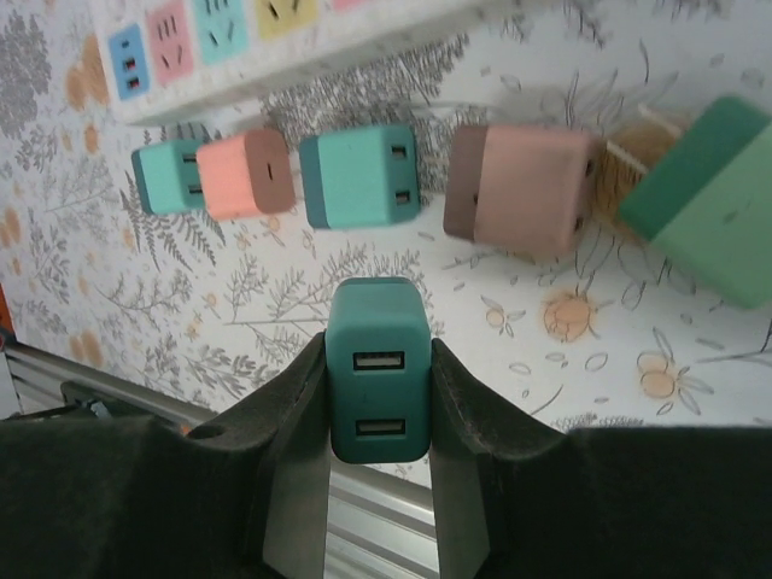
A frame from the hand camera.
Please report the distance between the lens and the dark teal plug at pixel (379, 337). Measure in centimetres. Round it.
around 12 cm
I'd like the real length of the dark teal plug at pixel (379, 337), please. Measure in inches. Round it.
around 2 in
